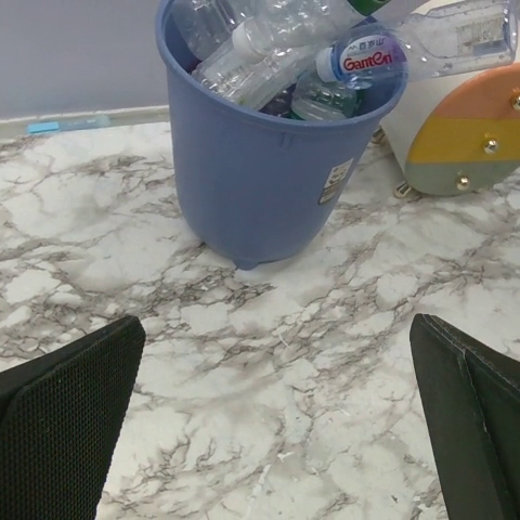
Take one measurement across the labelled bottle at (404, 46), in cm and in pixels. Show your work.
Physical span: about 18.2 cm
Opposite edges: (316, 61), (515, 28)
Span in the image = sqrt((515 - 316)^2 + (61 - 28)^2) = 202 px
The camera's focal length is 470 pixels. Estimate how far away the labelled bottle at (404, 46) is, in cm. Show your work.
Depth = focal length * physical span / span in the image = 470 * 18.2 / 202 = 42.3 cm
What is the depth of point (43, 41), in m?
0.61
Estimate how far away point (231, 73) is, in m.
0.45
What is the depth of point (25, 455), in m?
0.09
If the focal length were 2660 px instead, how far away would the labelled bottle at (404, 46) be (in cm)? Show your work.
Depth = focal length * physical span / span in the image = 2660 * 18.2 / 202 = 239.7 cm
